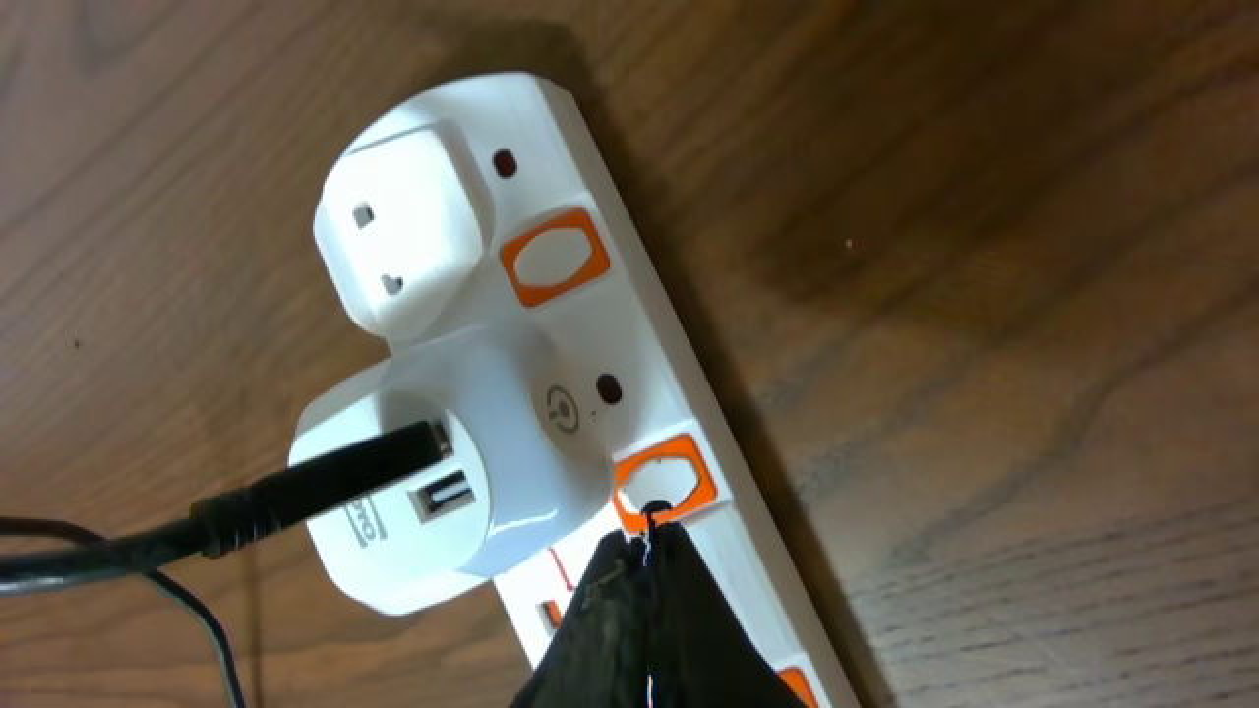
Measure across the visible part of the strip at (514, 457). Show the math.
Real size ≈ 9.3 cm
Edge pixels: (317, 551), (701, 370)
Size in the image = √((701 − 317)² + (551 − 370)²) = 425 px
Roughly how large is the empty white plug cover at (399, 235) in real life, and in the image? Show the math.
Real size ≈ 4.4 cm
Edge pixels: (363, 150), (436, 318)
Size in the image = √((436 − 363)² + (318 − 150)²) = 183 px
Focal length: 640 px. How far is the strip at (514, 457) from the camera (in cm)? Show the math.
Distance = focal length × real size / size in the image = 640 × 9.3 / 425 = 14.0 cm
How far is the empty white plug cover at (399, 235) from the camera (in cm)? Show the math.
Distance = focal length × real size / size in the image = 640 × 4.4 / 183 = 15.4 cm
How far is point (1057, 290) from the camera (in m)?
0.124
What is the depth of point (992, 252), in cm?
12.8
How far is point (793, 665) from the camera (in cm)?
13.6
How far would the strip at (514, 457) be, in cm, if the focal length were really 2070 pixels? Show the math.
Distance = focal length × real size / size in the image = 2070 × 9.3 / 425 = 45.3 cm
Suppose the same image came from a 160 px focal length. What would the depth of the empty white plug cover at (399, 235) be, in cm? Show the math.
Distance = focal length × real size / size in the image = 160 × 4.4 / 183 = 3.8 cm
